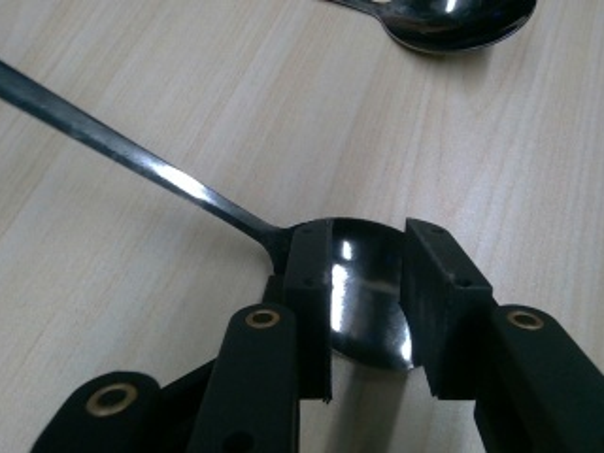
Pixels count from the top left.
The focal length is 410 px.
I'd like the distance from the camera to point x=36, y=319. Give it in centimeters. approx. 11.4 centimeters
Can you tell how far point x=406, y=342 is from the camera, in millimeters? approx. 92 millimeters
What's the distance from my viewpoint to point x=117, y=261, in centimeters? approx. 11.9 centimeters
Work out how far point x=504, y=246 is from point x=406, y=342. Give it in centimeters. approx. 5.0 centimeters
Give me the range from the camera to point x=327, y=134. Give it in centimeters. approx. 13.3 centimeters
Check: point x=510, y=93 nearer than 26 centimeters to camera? yes
